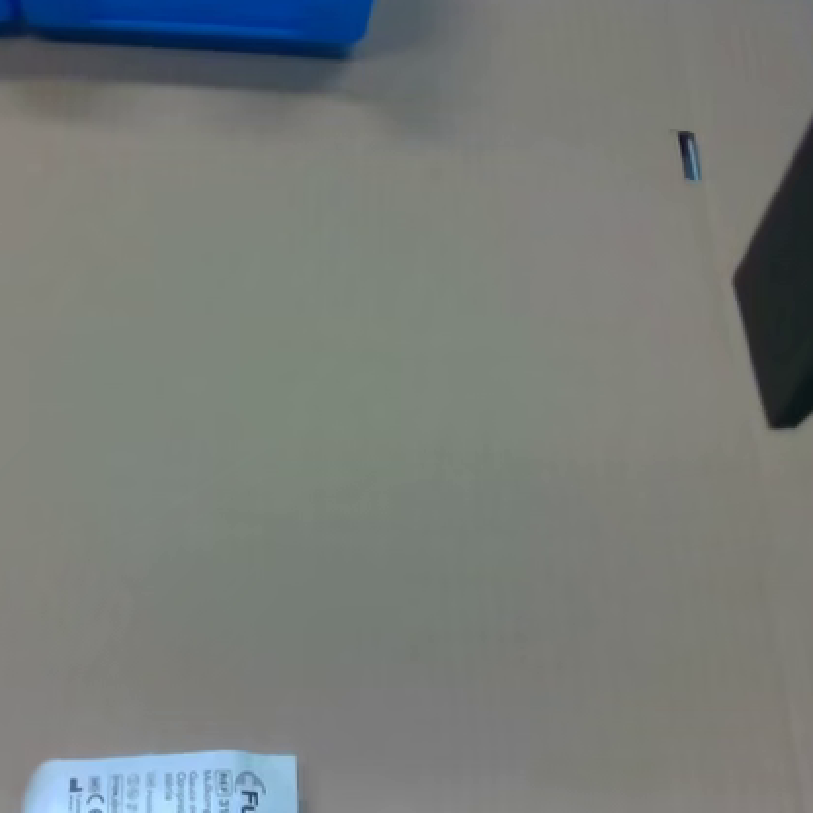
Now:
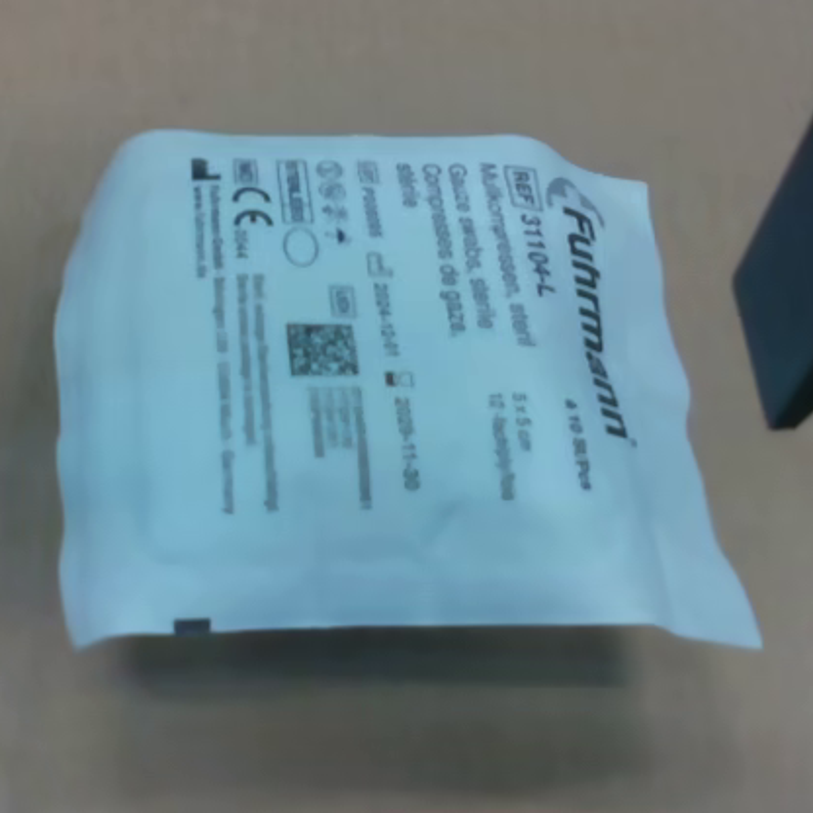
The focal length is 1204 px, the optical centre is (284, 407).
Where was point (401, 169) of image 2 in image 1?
[167, 776]
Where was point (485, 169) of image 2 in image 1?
[206, 773]
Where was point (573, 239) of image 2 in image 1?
[244, 809]
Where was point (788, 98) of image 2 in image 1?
[410, 656]
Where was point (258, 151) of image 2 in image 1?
[102, 770]
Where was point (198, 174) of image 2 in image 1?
[72, 788]
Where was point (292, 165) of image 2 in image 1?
[116, 777]
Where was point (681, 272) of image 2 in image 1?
[334, 776]
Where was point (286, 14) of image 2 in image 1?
[141, 625]
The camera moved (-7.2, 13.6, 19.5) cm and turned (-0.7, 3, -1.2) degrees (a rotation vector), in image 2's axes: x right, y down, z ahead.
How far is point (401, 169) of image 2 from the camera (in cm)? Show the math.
Match in image 1: (167, 776)
Lens distortion: small
Corrected for the turn = (167, 776) rotated by (0.7, -3, 1.2) degrees = (96, 759)
Shift in y = 759 - 169 = 590 px
Pixels from centre = 759 - 407 = 352 px
Depth = (focal length * move down - pixels from centre * move ahead) / shift = (1204 * 13.6 - 352 * 19.5) / 590 = (16374.4 - 6864) / 590 = 9510.4 / 590 = 16.1 cm
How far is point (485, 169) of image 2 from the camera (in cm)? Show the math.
Match in image 1: (206, 773)
Lens distortion: small
Corrected for the turn = (206, 773) rotated by (0.7, -3, 1.2) degrees = (135, 756)
Shift in y = 756 - 169 = 587 px
Pixels from centre = 756 - 407 = 349 px
Depth = (focal length * move down - pixels from centre * move ahead) / shift = (1204 * 13.6 - 349 * 19.5) / 587 = (16374.4 - 6805.5) / 587 = 9568.9 / 587 = 16.3 cm
